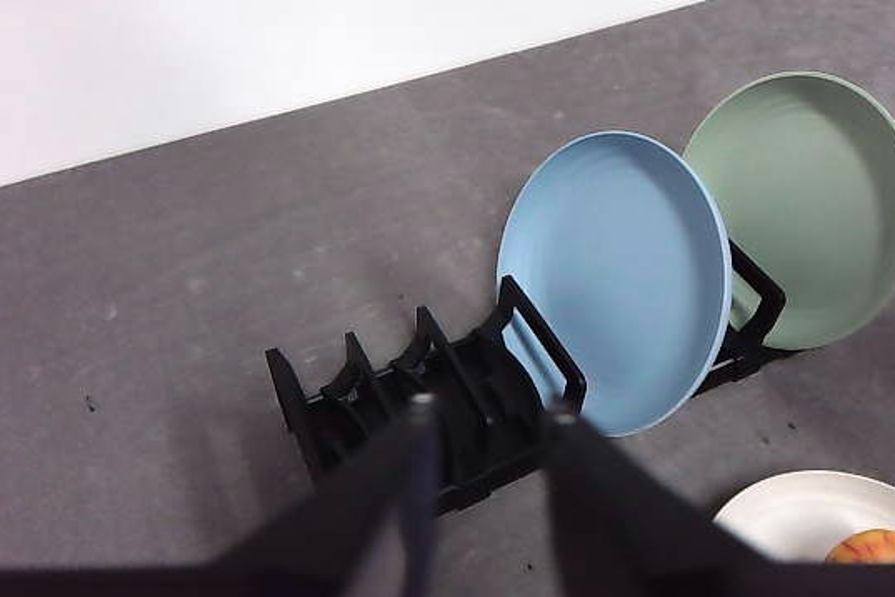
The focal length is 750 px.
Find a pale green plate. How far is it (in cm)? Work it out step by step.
Position in the image: (805, 165)
Endpoints: (764, 79), (869, 319)
Apparent span = sqrt((869 - 764)**2 + (319 - 79)**2) = 262 px
Physical span ~ 18.7 cm
Distance from the camera = focal length * physical span / apparent span = 750 * 18.7 / 262 = 53.5 cm
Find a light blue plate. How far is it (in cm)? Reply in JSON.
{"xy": [614, 242], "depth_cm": 51.6}
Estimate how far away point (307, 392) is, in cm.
55.7
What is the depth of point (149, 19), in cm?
67.4
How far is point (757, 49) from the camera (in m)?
0.911
